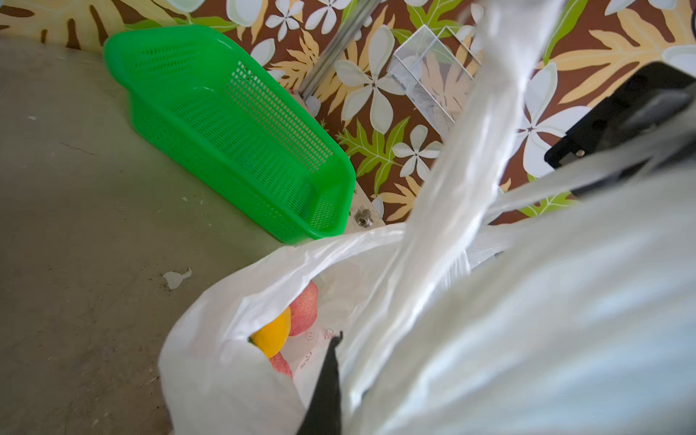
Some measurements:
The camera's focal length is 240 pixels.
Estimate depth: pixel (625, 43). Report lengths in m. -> 0.471
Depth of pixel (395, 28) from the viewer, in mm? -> 664
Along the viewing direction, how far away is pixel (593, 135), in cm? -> 15.7
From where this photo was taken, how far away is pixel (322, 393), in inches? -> 2.6
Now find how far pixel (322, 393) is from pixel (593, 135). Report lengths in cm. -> 21.1
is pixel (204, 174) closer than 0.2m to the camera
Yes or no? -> no
